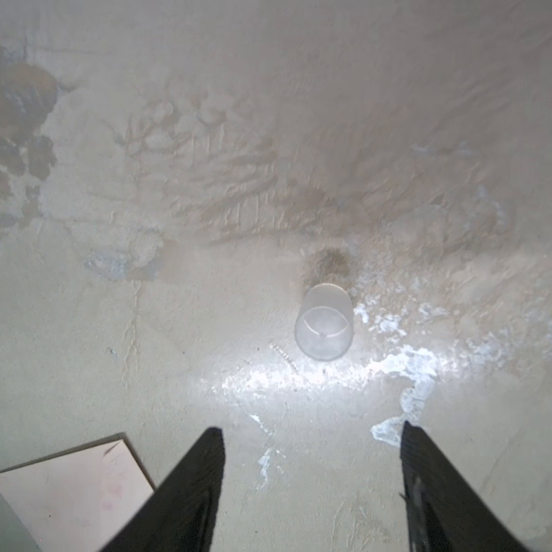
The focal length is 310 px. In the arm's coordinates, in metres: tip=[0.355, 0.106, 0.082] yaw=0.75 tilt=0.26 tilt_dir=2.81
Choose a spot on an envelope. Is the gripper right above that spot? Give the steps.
Envelope: at (75, 497)
Spot straight below the gripper: (327, 346)
Gap right in the image ≈ -0.164 m
Gap up in the image ≈ -0.108 m
Image right, in the arm's axes = (cos(yaw), sin(yaw)) = (cos(0.75), sin(0.75)) = (0.732, 0.682)
Image up, in the arm's axes = (-sin(yaw), cos(yaw)) = (-0.682, 0.732)
Move = gap right × image right + gap up × image up = -0.164 × (0.732, 0.682) + (-0.108) × (-0.682, 0.732) = (-0.046, -0.191) m
Goal = tip + move = (0.355, 0.106) + (-0.046, -0.191) = (0.309, -0.085) m
Length of the move = √((-0.046)² + (-0.191)²) = 0.196 m
Lined up (within 0.02 m)? 0.196 ≥ 0.02, so no
